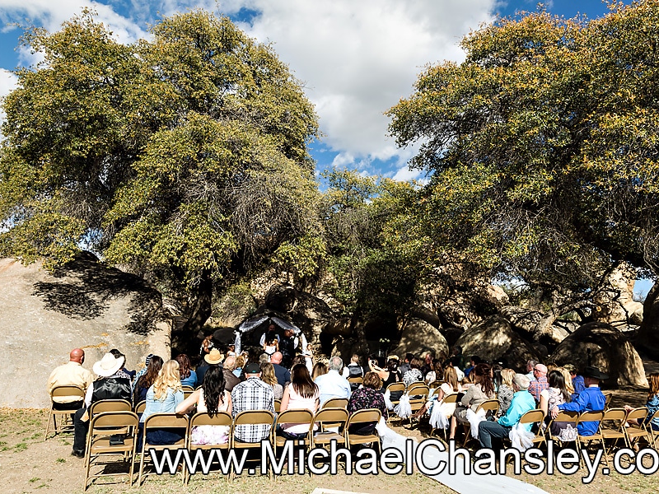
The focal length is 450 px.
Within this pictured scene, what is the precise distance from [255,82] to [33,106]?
8451 millimetres

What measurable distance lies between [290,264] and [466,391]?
37.2 feet

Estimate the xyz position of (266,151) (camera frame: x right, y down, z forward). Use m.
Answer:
(-2.00, -3.04, 14.32)

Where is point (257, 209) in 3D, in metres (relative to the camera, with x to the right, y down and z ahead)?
(-2.25, -1.17, 14.07)

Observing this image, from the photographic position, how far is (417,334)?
1818 cm

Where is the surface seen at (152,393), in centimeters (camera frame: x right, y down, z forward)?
(-225, 188, 578)

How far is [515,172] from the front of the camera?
9.82m

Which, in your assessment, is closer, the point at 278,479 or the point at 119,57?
the point at 278,479

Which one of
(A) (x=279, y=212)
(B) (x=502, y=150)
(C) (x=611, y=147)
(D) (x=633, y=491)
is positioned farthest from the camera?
(A) (x=279, y=212)

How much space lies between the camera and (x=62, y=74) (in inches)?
520

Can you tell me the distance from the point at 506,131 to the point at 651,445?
21.9 feet

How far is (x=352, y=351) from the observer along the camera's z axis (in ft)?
61.9

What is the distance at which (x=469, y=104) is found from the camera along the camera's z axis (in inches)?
452

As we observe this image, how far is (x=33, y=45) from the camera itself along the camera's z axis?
14.0 metres

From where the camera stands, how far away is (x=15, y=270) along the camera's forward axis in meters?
13.9

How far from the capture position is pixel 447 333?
68.7ft

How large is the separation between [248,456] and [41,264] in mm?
11436

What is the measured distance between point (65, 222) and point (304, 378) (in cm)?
996

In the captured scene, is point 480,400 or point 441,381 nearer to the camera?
point 480,400

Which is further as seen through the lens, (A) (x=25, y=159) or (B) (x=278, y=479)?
(A) (x=25, y=159)

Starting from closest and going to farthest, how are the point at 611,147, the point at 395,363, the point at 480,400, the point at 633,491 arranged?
the point at 633,491 → the point at 480,400 → the point at 611,147 → the point at 395,363

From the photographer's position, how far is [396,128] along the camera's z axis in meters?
13.4

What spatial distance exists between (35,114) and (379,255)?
1208 cm
